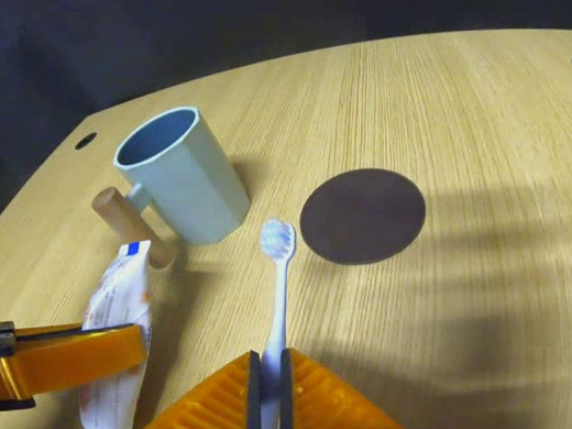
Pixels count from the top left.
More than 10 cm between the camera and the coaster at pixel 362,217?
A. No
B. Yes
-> B
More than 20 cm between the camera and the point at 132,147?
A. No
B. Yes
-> B
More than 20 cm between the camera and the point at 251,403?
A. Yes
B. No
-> B
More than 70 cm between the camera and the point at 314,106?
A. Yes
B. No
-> B
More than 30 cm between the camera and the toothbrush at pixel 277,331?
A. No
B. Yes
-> A
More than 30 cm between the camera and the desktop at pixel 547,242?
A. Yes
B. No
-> B
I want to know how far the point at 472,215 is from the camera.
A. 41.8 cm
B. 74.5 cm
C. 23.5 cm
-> C
